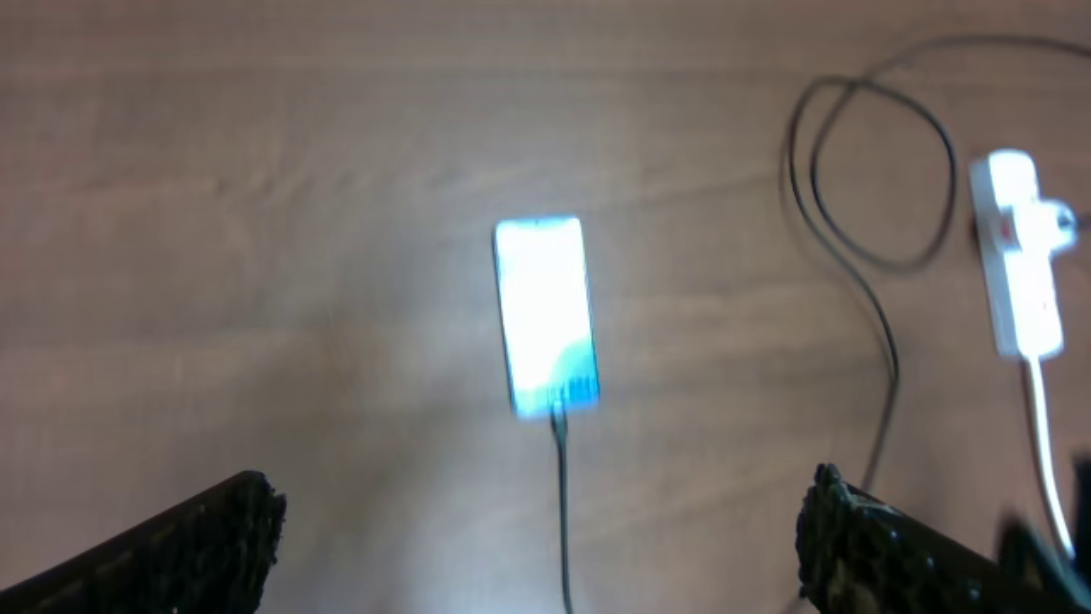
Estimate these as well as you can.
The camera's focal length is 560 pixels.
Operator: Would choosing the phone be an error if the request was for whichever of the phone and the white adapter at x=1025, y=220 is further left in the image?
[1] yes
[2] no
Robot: 2
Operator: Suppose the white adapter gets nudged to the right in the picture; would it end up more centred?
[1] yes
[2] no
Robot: 2
